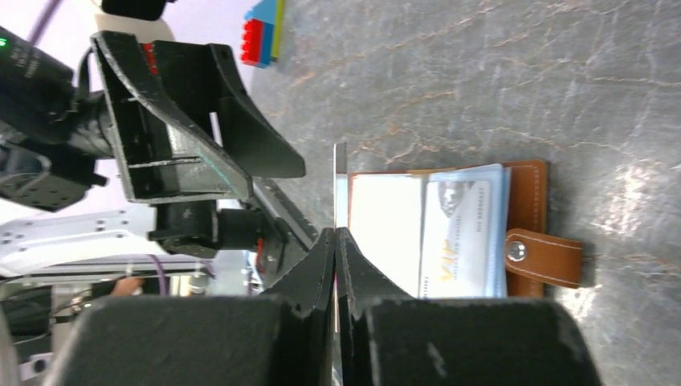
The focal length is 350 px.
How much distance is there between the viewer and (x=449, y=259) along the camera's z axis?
0.695ft

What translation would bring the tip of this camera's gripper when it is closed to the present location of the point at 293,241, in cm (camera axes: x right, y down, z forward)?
(-5.7, 4.3, 29.4)

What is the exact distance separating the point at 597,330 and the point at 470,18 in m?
0.194

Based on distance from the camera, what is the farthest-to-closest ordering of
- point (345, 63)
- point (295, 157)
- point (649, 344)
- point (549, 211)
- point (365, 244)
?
point (345, 63) > point (365, 244) > point (295, 157) > point (549, 211) > point (649, 344)

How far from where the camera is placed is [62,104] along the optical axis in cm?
24.6

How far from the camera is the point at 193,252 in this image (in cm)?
46.5

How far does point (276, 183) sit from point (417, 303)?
49.5 cm

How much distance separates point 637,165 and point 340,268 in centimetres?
14.0

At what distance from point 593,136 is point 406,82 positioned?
0.148 metres

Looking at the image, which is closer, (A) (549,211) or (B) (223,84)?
(A) (549,211)

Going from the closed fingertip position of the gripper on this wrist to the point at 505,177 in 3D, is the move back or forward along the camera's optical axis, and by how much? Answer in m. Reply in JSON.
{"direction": "forward", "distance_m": 0.030}

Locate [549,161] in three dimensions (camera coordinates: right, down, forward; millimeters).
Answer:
(109, -17, 178)

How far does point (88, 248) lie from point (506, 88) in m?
0.491

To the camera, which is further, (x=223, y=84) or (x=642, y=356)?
(x=223, y=84)

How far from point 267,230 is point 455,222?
35.0 centimetres

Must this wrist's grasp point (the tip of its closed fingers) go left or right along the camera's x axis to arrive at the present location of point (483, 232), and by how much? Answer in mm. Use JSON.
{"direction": "right", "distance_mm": 80}

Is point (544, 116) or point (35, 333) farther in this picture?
point (35, 333)

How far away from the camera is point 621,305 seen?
0.148 m

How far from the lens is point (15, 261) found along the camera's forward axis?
419 mm

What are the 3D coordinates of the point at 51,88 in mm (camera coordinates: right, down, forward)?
(-200, -74, 239)

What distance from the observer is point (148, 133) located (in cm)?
21.3

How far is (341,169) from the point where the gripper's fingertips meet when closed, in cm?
3.3

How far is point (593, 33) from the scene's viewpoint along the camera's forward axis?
16.4 cm

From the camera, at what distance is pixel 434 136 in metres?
0.250

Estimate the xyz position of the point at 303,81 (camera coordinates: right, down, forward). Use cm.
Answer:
(-4.6, -14.9, 45.8)

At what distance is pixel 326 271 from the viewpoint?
0.094 metres

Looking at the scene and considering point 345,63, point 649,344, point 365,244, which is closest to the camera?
point 649,344
